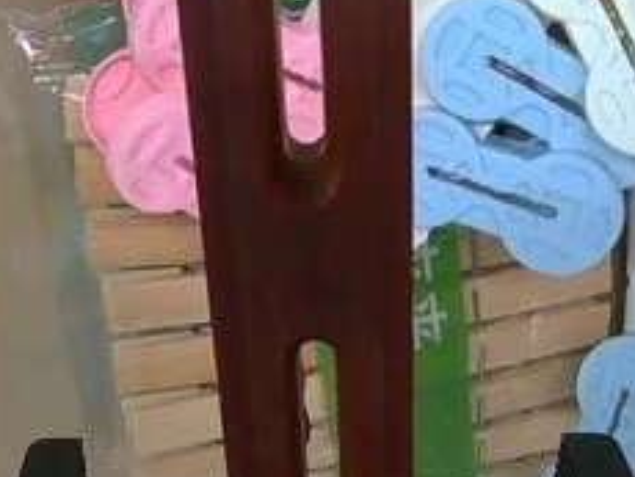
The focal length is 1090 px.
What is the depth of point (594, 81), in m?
0.206
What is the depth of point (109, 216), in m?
0.241
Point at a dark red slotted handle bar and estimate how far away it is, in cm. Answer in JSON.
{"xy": [302, 241], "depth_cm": 10.5}
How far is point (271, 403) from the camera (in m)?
0.113
